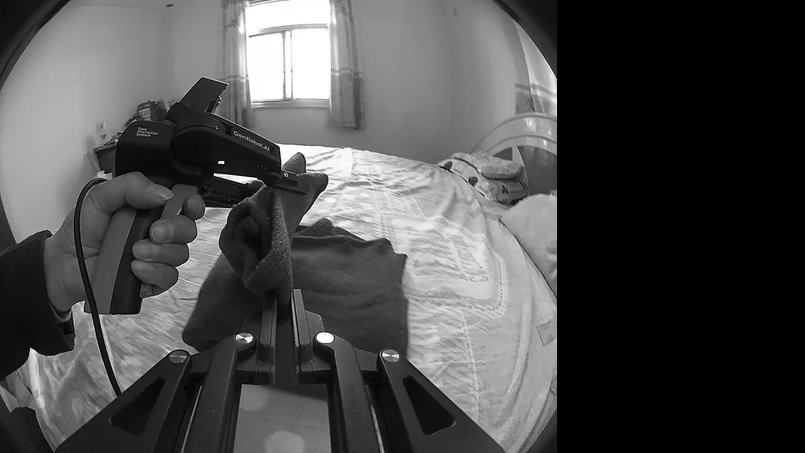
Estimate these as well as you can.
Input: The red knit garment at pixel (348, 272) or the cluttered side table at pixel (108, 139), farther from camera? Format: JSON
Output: {"value": "cluttered side table"}
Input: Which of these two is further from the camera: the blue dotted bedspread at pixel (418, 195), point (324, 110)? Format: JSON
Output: {"value": "point (324, 110)"}
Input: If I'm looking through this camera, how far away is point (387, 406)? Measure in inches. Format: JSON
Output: {"value_in": 1.8}
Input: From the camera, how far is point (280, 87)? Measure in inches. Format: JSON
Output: {"value_in": 70.6}
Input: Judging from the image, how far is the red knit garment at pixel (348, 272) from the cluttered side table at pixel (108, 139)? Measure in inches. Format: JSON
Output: {"value_in": 88.7}
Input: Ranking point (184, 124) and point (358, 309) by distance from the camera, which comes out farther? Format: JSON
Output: {"value": "point (358, 309)"}
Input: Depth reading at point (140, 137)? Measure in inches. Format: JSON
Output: {"value_in": 3.9}
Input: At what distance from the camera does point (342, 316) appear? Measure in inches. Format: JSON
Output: {"value_in": 7.5}
